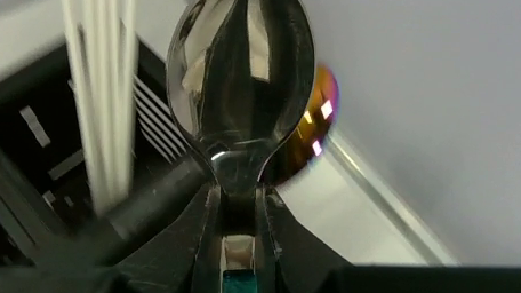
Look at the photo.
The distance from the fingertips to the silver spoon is 5 centimetres.
